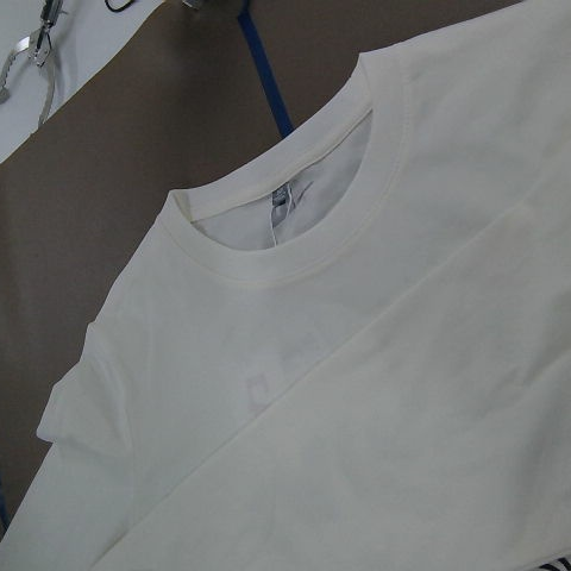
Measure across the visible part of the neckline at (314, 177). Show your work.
Actual span ≈ 17.5 cm
Edge pixels: (197, 263), (405, 113)
Apparent span = √((405 − 197)² + (263 − 113)²) = 256 px
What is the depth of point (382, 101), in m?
0.332
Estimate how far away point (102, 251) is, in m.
0.458
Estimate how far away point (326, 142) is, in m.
0.350
